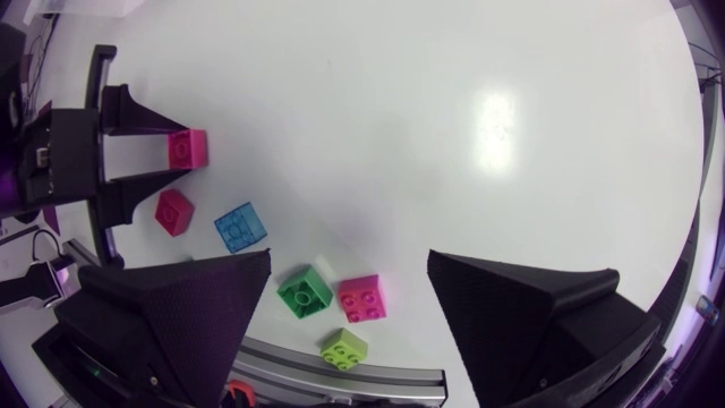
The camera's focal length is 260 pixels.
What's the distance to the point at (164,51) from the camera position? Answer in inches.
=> 7.4 in.
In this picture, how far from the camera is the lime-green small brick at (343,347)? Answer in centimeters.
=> I'd estimate 19.7 cm.
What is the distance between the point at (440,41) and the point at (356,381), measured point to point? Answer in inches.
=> 11.9 in
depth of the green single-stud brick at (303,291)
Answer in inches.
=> I'd say 7.4 in.
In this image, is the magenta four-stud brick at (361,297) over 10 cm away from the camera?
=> Yes.
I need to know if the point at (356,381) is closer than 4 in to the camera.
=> No.
